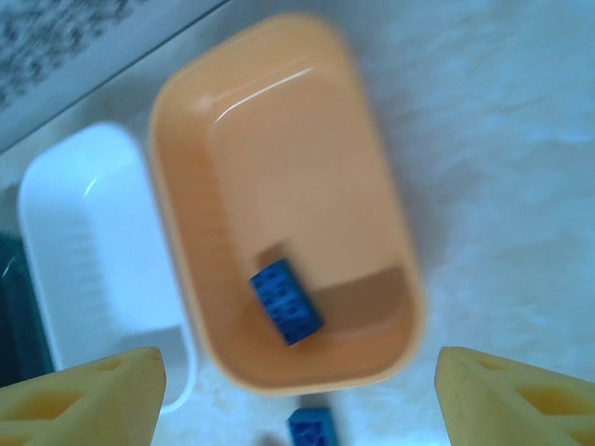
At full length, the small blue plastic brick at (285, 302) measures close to 6 cm.
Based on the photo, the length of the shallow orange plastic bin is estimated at 24 cm.
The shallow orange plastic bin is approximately 17 cm in width.
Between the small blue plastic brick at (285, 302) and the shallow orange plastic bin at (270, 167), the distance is 11 cm.
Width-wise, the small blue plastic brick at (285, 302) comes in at 3 cm.
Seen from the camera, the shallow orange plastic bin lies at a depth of 31 cm.
